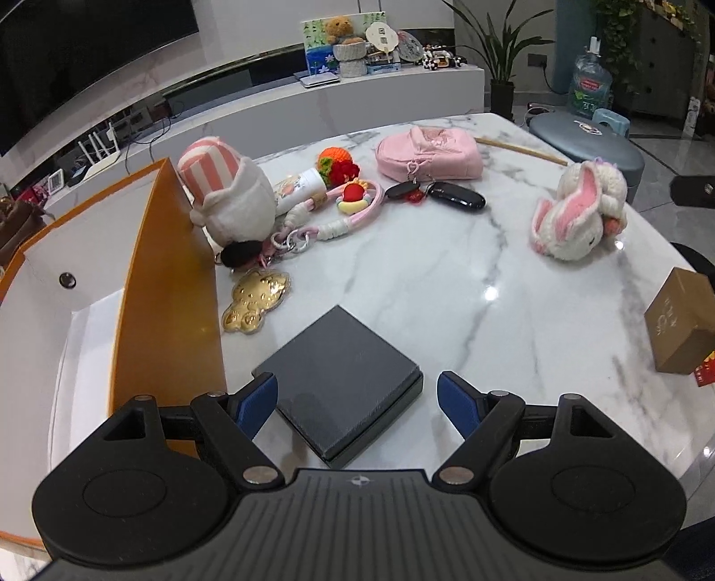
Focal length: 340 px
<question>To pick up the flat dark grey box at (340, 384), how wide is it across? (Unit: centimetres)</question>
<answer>7.0 centimetres</answer>
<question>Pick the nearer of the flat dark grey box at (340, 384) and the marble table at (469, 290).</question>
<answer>Going with the flat dark grey box.</answer>
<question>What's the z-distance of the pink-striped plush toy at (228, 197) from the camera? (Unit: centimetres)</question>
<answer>About 24.9 centimetres from the camera.</answer>
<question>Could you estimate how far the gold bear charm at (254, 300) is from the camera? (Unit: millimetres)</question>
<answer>It's 259 millimetres away.</answer>
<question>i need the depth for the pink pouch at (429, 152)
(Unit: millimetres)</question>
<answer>332 millimetres or so.</answer>
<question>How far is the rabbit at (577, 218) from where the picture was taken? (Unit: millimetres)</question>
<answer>I'd estimate 214 millimetres.</answer>
